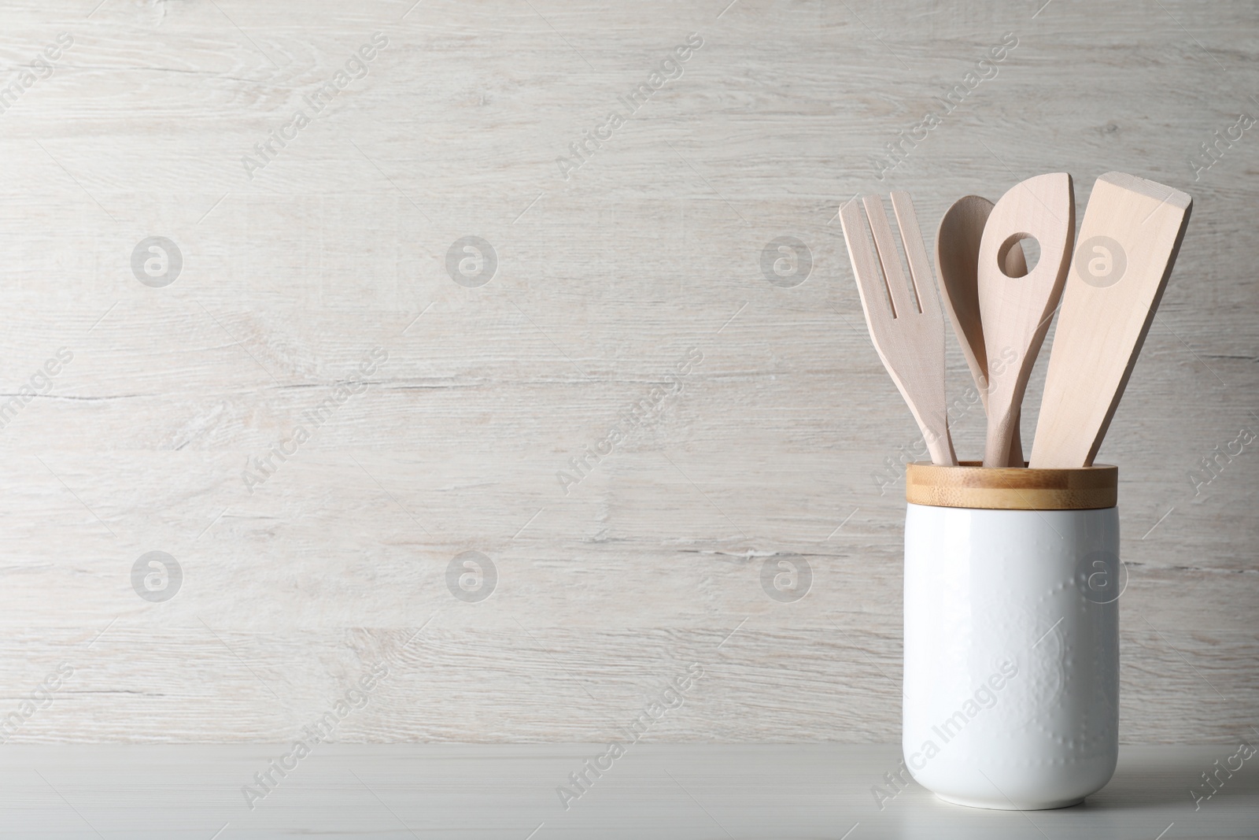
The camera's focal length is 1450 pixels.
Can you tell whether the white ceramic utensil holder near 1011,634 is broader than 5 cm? Yep.
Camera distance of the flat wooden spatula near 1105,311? The camera is 71.6 cm from the flat wooden spatula near 1105,311.
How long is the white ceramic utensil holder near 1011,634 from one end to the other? Probably 16.3 cm.
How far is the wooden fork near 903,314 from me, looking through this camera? Its depth is about 73.4 cm.
